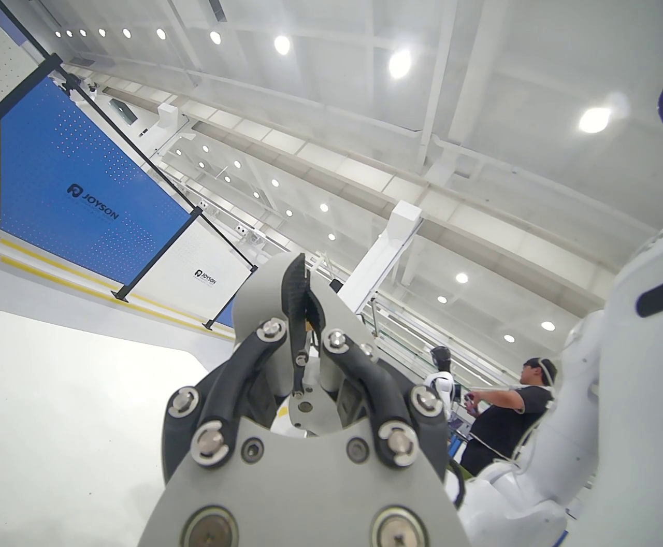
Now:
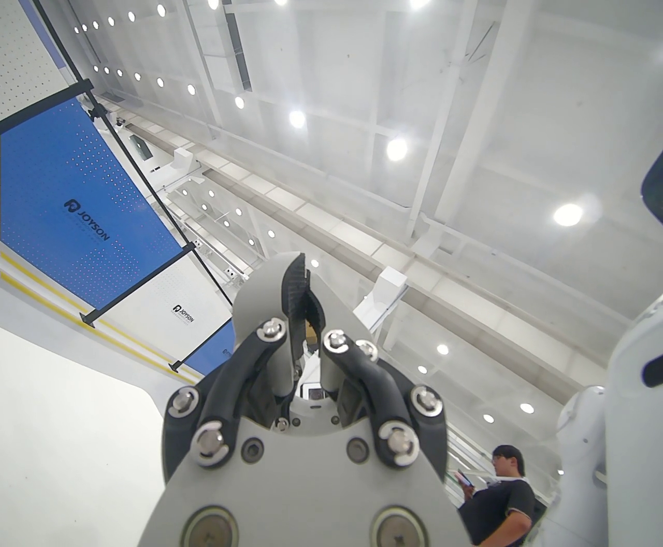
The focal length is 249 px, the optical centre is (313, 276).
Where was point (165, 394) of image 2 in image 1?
[205, 350]
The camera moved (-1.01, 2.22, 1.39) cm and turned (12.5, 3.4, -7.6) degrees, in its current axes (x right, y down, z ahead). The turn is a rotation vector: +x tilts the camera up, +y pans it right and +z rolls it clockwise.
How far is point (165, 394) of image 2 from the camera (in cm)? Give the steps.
In image 1: (205, 350)
Lens distortion: small
Corrected for the turn = (205, 350) rotated by (-12.5, -3.4, 7.6) degrees = (162, 399)
Parallax in y = 399 - 394 = 5 px, too small to triangulate
Estimated depth ≈ 223.4 cm
